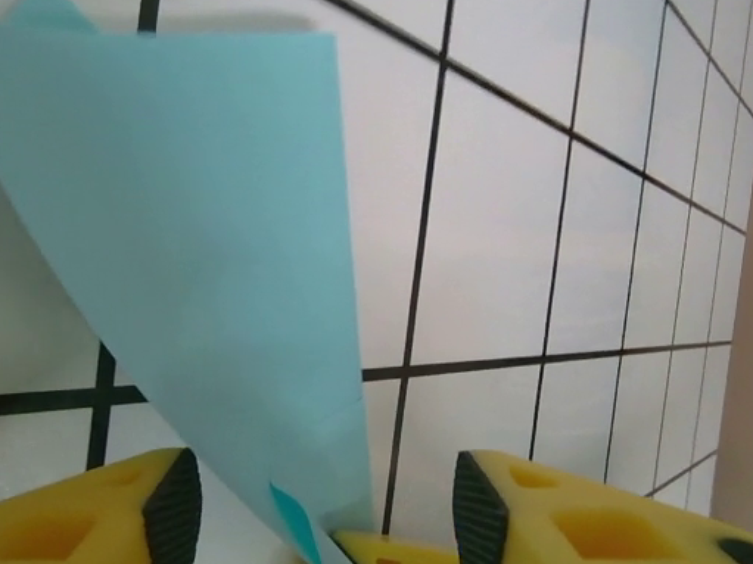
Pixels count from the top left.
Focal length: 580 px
Query: Tell me the sideways distance I'd have to cover to line up with the paper at <168, 165>. No need to be exact. Don't use digits.
Result: three centimetres left
Query: Please report the up or down distance, in the wrist camera image, between the gripper's pointing line and the paper at <168, 165>. No need to be exact. Don't use digits.
Result: four centimetres up
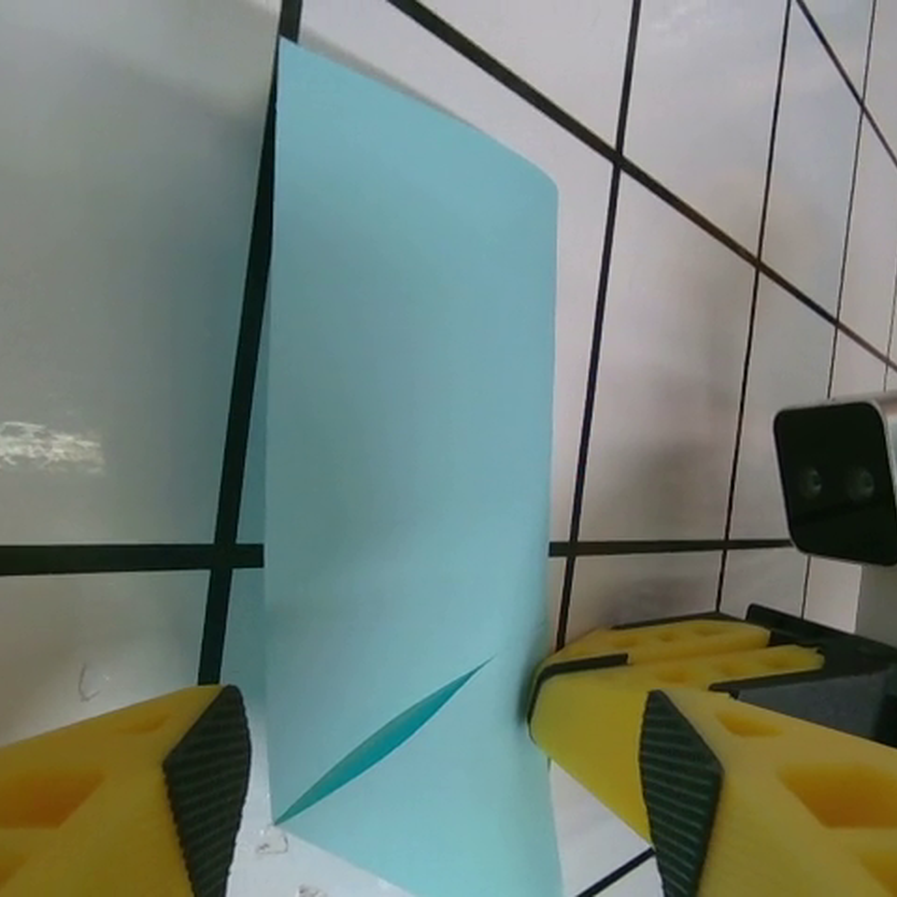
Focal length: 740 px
Query: Please report the up or down distance, in the wrist camera image, between the gripper's pointing line and the paper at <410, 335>. No need to be exact. Don't use digits.
Result: three centimetres up
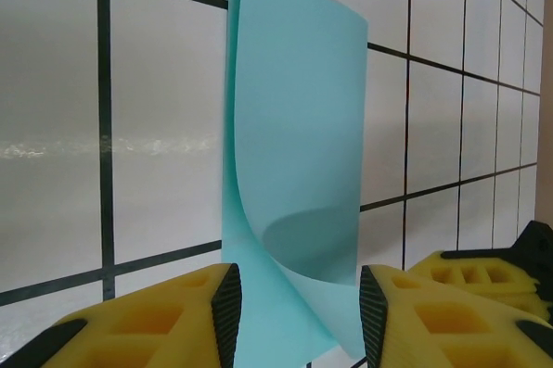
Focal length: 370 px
Query: Please report the up or down distance, in the wrist camera image, between the gripper's pointing line and the turquoise paper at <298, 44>. No need to be exact. Don't use digits.
Result: four centimetres up
